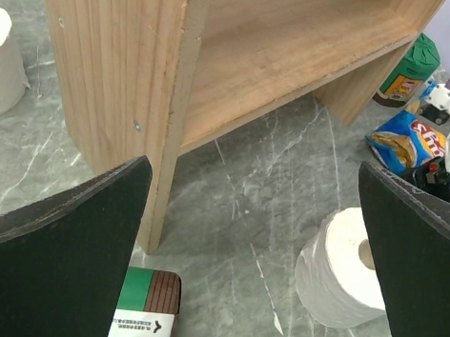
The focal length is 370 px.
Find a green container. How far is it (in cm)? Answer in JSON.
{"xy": [419, 62], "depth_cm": 64.1}
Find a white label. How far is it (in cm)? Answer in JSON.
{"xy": [138, 326], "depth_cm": 28.8}
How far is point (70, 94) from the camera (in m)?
0.404
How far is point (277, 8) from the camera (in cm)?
42.9
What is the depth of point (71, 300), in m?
0.092
